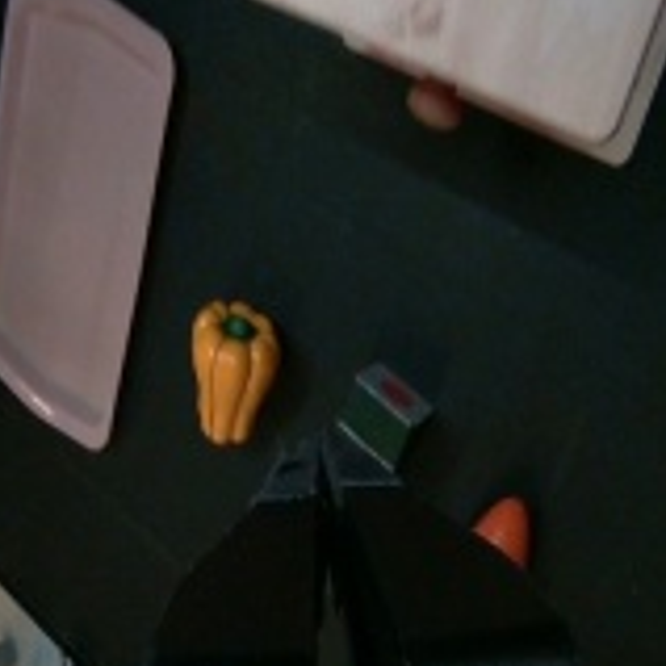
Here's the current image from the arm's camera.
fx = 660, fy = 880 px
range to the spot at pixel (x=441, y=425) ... 13.9 inches
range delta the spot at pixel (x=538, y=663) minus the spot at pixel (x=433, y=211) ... -10.8 inches
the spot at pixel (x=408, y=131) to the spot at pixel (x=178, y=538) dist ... 9.7 inches
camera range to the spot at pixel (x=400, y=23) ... 10.9 inches
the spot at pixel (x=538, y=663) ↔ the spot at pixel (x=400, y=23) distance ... 9.4 inches
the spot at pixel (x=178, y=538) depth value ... 17.1 inches
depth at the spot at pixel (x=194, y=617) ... 3.1 inches
